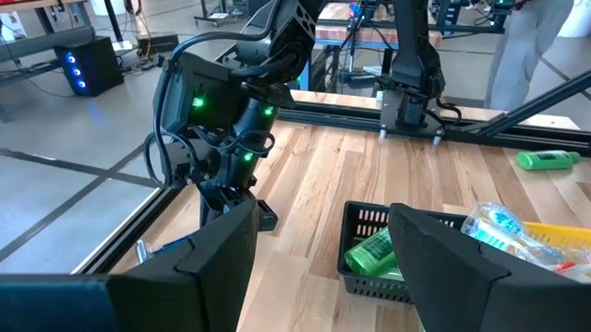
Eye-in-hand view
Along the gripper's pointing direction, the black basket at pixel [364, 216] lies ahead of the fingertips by 0.248 meters.
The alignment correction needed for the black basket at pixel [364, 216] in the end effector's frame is 0.076 meters to the right and 0.136 meters down.
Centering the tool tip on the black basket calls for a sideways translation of 0.076 meters to the right.
